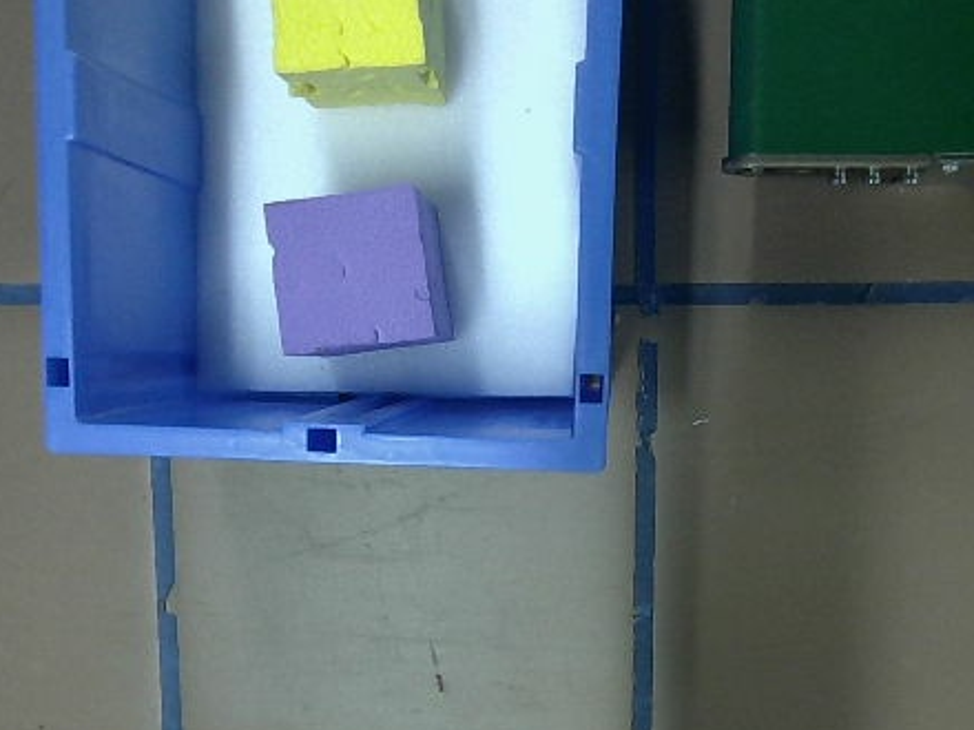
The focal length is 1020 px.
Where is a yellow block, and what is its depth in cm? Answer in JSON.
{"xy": [359, 27], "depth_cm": 38.9}
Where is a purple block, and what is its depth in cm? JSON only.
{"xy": [359, 273], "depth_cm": 41.1}
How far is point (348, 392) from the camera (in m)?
0.468
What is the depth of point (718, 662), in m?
0.502
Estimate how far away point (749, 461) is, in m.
0.487
